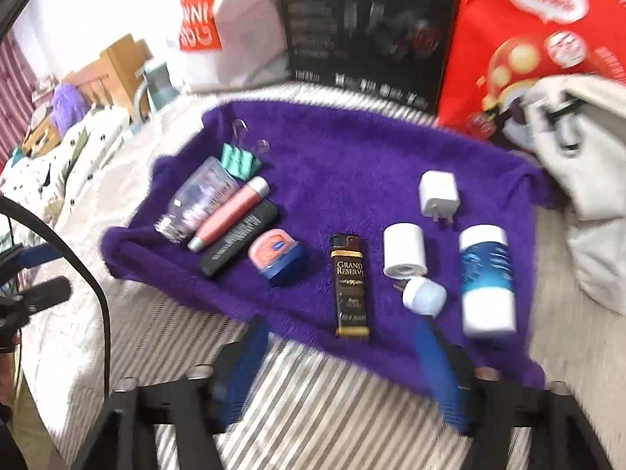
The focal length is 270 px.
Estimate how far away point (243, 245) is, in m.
0.203
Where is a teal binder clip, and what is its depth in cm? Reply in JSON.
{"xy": [238, 162], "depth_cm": 24.1}
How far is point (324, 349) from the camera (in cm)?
14.7
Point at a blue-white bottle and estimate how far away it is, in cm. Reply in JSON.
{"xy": [486, 279], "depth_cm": 15.8}
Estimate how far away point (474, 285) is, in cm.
16.2
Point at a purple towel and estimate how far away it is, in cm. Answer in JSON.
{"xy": [338, 178], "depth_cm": 24.3}
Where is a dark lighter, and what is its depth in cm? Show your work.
Position in the image: (349, 286)
Opposite edges: (333, 287), (365, 285)
Apparent span = sqrt((365 - 333)^2 + (287 - 285)^2) = 32 px
Actual span: about 2.2 cm
Depth = focal length * actual span / apparent span = 270 * 2.2 / 32 = 18.6 cm
